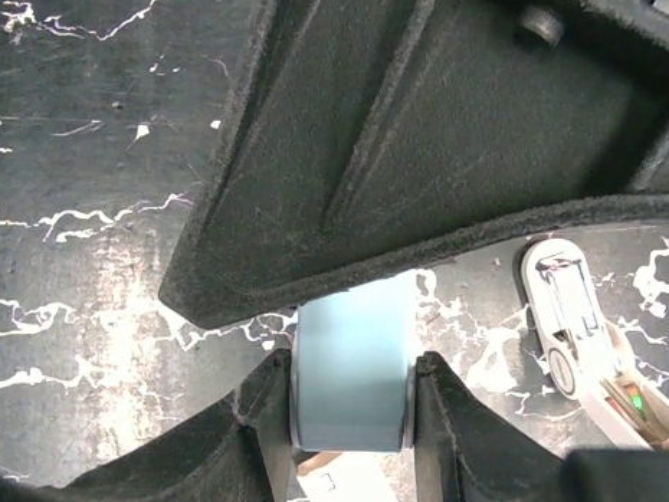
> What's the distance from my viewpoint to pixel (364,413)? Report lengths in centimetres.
Roughly 11.9 cm
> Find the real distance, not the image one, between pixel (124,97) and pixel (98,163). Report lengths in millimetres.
Roughly 28 mm
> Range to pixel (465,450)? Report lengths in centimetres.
Roughly 8.1 cm
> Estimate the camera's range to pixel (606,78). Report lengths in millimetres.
Roughly 87 mm
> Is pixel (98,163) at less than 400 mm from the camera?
Yes
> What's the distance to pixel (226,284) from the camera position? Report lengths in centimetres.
Roughly 11.3 cm
